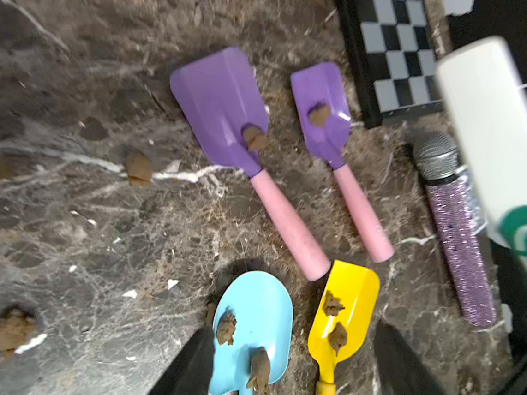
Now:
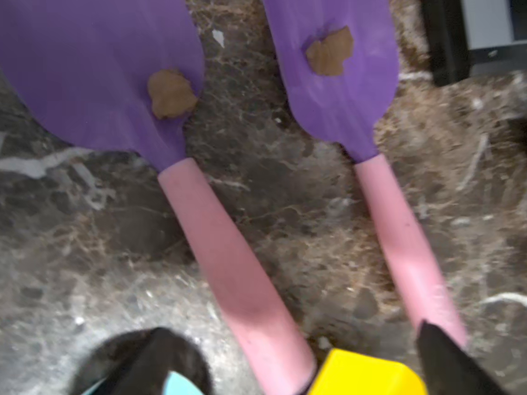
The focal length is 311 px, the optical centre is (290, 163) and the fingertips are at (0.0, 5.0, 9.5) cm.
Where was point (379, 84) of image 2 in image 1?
[342, 129]
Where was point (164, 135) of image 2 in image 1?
[252, 158]
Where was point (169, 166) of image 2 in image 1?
[256, 173]
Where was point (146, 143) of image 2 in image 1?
[244, 162]
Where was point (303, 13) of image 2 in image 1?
[308, 97]
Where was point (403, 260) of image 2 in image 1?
[361, 217]
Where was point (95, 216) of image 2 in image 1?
[220, 200]
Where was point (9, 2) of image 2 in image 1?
[193, 99]
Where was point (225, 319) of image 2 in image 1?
[281, 251]
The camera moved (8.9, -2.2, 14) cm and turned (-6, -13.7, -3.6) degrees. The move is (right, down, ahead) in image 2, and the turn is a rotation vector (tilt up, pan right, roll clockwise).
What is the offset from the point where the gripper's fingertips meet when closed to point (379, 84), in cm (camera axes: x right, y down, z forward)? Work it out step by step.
Same point in image 1: (342, 129)
Lens distortion: small
Without the rotation = (342, 129) rotated by (6, 13.7, 3.6) degrees = (428, 98)
Parallax in x = 428 - 379 = 49 px
Pixels from centre = 428 - 290 = 138 px
Depth = (focal length * move right - pixels from centre * move ahead) / parallax = (311 * 8.9 - 138 * 14) / 49 = (2767.9 - 1932) / 49 = 835.9 / 49 = 17.1 cm
Right of the camera ≈ 4.9 cm
Down from the camera ≈ -4.1 cm
From the fingertips = (right, down, depth) - fingertips = (4.9, -4.1, 17.1) - (0.0, 5.0, 9.5) = (4.9, -9.1, 7.6) cm
Between the fingers? no
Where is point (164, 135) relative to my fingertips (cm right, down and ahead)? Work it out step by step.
Same point in image 1: (252, 158)
Lens distortion: small
Without the rotation = (252, 158) rotated by (6, 13.7, 3.6) degrees = (328, 125)
Parallax in x = 328 - 164 = 164 px
Pixels from centre = 328 - 290 = 38 px
Depth = (focal length * move right - pixels from centre * move ahead) / parallax = (311 * 8.9 - 38 * 14) / 164 = (2767.9 - 532) / 164 = 2235.9 / 164 = 13.6 cm
Right of the camera = (x - centre x) * depth / focal length = (164 - 290) * 13.6 / 311 = -5.5 cm
Down from the camera = (y - centre y) * depth / focal length = (135 - 163) * 13.6 / 311 = -1.2 cm
From the fingertips = (right, down, depth) - fingertips = (-5.5, -1.2, 13.6) - (0.0, 5.0, 9.5) = (-5.5, -6.2, 4.1) cm
Between the fingers? no
